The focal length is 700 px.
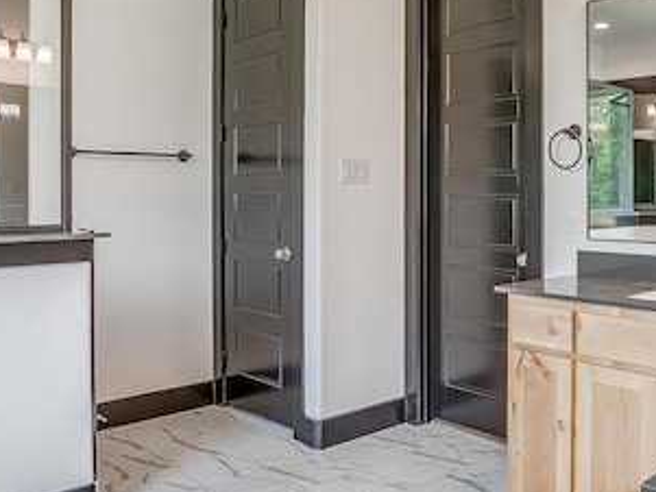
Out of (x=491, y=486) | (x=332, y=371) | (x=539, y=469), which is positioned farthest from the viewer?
(x=332, y=371)

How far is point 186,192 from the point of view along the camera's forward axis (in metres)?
4.19

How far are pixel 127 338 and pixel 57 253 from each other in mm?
1389

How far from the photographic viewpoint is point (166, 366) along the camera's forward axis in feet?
13.7

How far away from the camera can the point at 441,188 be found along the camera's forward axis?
363cm

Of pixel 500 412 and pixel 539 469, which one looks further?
pixel 500 412

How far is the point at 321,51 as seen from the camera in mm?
3370

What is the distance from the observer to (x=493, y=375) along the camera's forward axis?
11.2ft

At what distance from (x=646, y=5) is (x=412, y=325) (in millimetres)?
1960

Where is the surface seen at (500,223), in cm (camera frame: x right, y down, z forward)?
(84, -11, 332)

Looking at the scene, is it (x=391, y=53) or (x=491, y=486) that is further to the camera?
(x=391, y=53)

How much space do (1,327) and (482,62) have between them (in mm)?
2285

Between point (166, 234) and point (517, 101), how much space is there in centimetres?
208

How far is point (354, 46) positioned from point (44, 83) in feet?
4.60

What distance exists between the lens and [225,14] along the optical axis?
4.13 metres

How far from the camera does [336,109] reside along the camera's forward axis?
3.43 meters

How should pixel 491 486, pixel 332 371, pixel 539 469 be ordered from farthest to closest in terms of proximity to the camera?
1. pixel 332 371
2. pixel 491 486
3. pixel 539 469

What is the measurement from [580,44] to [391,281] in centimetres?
155

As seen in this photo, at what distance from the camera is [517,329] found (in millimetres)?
2454

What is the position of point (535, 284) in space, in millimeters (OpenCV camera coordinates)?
(770, 142, 2518)

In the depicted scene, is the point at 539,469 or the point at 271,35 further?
the point at 271,35

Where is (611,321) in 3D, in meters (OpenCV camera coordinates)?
(0.90, 0.24, 2.12)

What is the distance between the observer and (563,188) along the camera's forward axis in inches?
114
